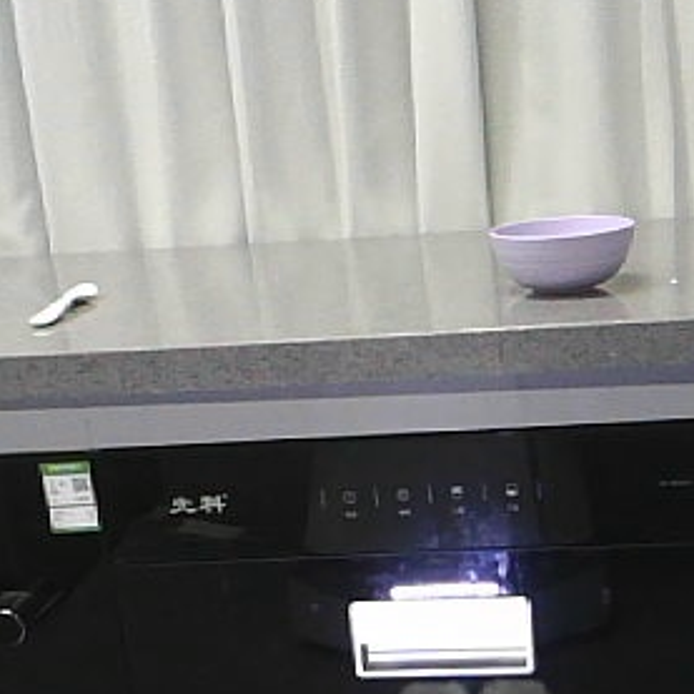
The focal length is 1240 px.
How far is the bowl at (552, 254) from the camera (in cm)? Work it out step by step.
Physical span ≈ 11.3 cm
Endpoints: (497, 254), (625, 254)
Span in the image = 625 − 497 = 128 px
Depth = focal length × physical span ÷ span in the image = 1240 × 11.3 ÷ 128 = 109.5 cm
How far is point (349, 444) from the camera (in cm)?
102.3
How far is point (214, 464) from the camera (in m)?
1.044
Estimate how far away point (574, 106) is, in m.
1.526
